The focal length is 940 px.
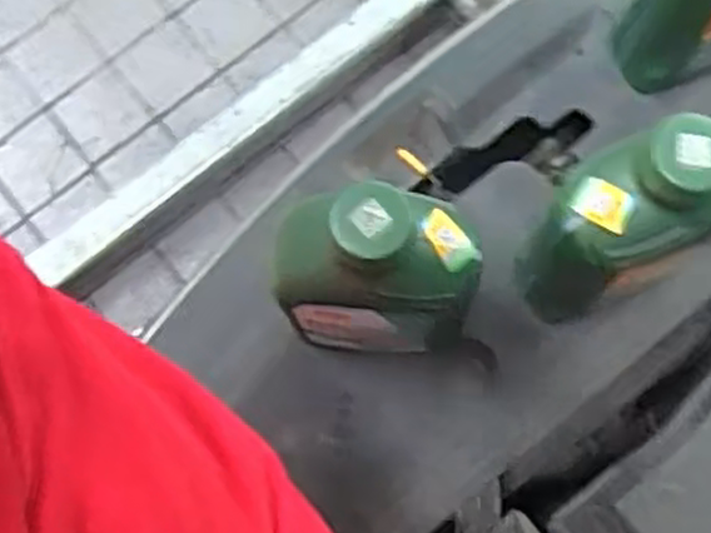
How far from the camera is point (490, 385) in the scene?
638mm

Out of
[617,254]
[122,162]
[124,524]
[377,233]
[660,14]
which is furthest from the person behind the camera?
[122,162]

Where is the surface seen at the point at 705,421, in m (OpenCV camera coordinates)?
(0.236, 0.104, 0.627)

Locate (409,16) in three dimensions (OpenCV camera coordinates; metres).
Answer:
(0.100, -0.460, 1.726)

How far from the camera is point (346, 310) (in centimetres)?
50.7

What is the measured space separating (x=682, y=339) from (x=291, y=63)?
1202 mm

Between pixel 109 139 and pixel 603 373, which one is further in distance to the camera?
pixel 109 139

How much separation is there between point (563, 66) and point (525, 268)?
0.590ft

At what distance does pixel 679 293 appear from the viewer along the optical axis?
0.636 m

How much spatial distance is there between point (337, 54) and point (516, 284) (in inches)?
47.82

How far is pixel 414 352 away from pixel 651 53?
10.22 inches

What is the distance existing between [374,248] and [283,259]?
0.283 feet

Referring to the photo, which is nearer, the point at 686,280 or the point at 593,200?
the point at 593,200

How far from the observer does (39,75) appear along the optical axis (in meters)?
1.914

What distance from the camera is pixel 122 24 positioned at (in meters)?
1.891

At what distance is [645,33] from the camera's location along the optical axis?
62.0 centimetres

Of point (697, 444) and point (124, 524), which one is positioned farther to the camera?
point (697, 444)

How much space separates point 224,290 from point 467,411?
187 millimetres

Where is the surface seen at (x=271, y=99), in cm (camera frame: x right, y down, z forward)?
(-15.6, -30.9, 174.2)

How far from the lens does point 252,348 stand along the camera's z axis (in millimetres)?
648

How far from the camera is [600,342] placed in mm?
641

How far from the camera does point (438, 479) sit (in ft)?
2.027

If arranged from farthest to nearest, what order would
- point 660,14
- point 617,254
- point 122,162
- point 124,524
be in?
point 122,162
point 660,14
point 617,254
point 124,524
